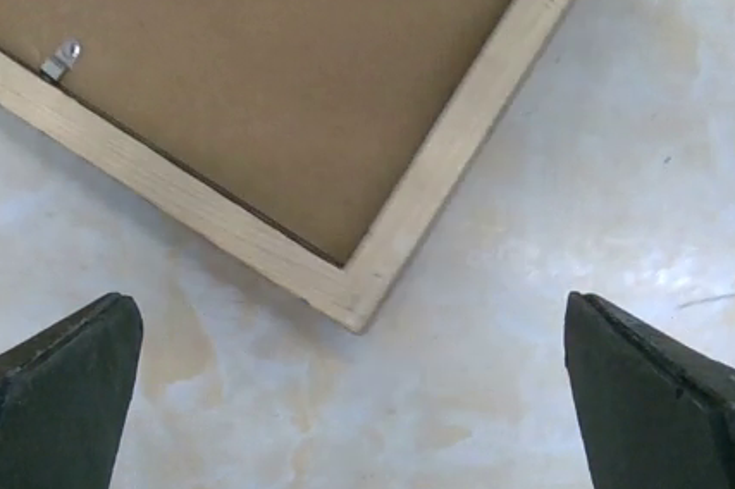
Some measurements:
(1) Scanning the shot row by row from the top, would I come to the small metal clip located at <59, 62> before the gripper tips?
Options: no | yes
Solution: yes
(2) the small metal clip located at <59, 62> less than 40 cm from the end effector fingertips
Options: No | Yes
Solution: Yes
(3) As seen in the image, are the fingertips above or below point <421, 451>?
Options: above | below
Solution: above
